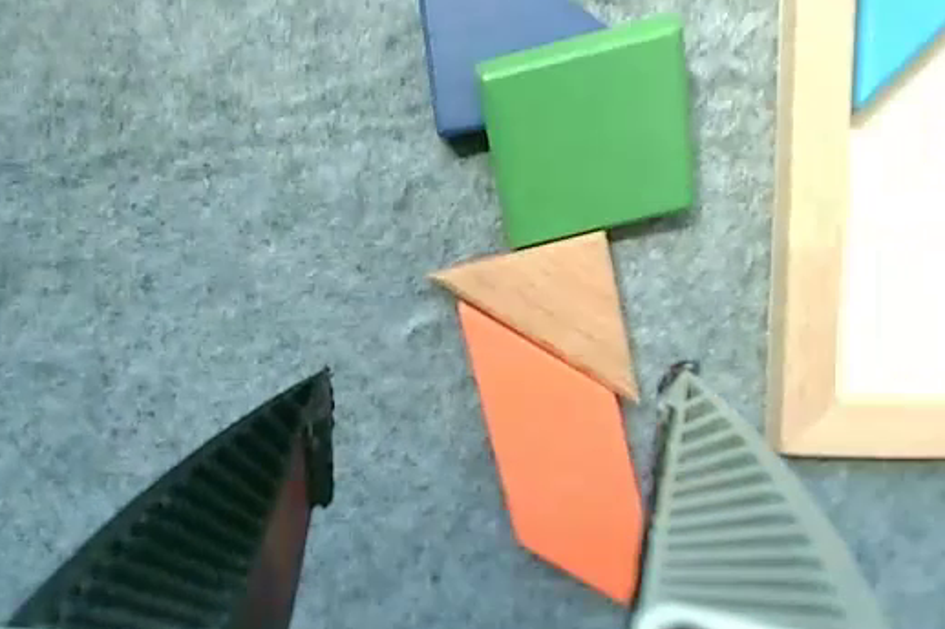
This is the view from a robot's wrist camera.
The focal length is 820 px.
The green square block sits 15 cm from the camera.
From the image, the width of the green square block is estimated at 4 cm.
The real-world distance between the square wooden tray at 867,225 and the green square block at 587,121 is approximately 6 cm.
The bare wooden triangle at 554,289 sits 16 cm from the camera.
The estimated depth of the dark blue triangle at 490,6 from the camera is 15 cm.
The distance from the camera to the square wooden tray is 16 cm.
